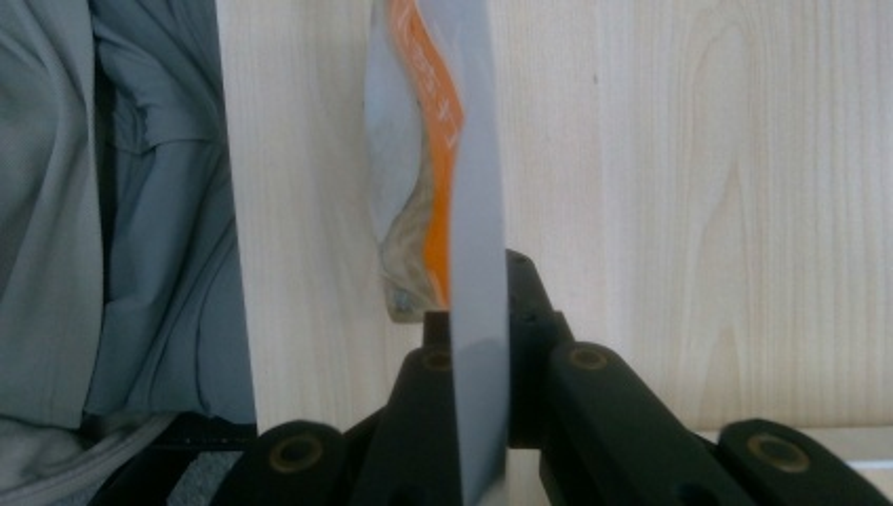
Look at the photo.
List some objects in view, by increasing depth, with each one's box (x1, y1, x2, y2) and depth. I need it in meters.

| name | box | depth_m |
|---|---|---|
| gray fabric | [0, 0, 103, 426] | 0.257 |
| gray fabric | [0, 415, 173, 506] | 0.293 |
| gray fabric | [86, 0, 255, 422] | 0.305 |

